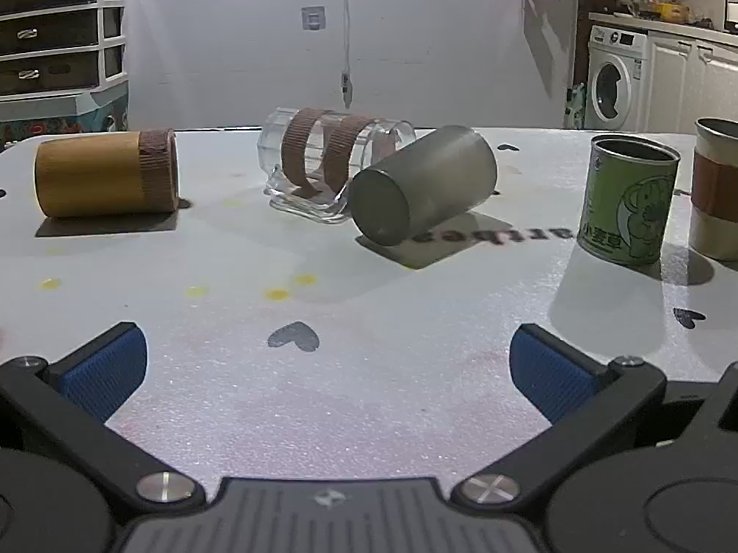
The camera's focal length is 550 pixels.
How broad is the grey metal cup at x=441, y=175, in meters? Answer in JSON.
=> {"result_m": 0.062}
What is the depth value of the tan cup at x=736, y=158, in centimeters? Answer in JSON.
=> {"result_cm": 32.7}
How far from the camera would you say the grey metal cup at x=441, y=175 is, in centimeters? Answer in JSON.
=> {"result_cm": 40.1}
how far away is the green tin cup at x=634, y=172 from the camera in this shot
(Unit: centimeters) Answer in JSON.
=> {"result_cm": 34.5}
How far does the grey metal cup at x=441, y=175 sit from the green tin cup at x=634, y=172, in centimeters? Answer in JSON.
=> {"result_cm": 14.3}
